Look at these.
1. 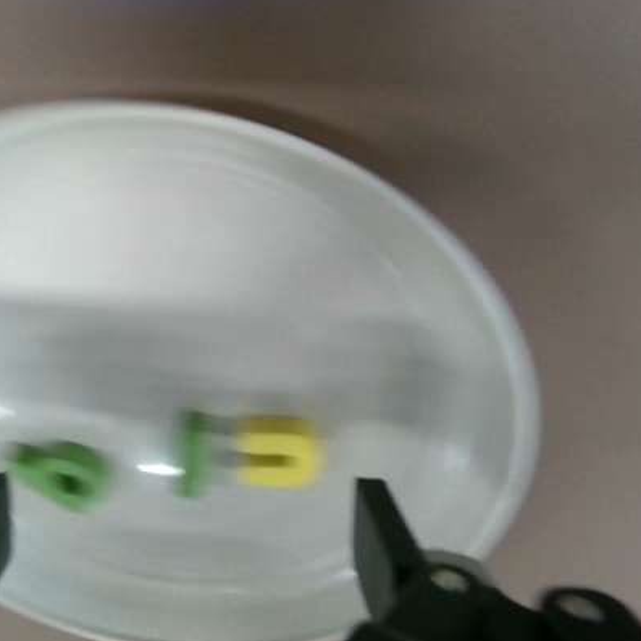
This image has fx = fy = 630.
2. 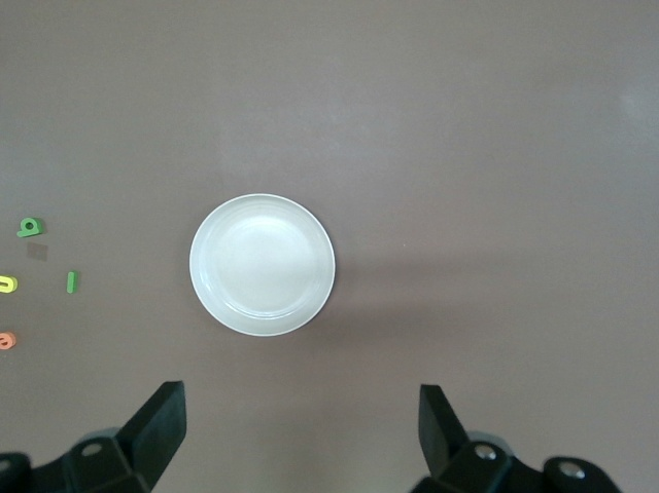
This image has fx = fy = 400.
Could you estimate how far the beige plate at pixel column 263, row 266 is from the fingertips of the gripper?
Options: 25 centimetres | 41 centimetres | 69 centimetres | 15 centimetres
41 centimetres
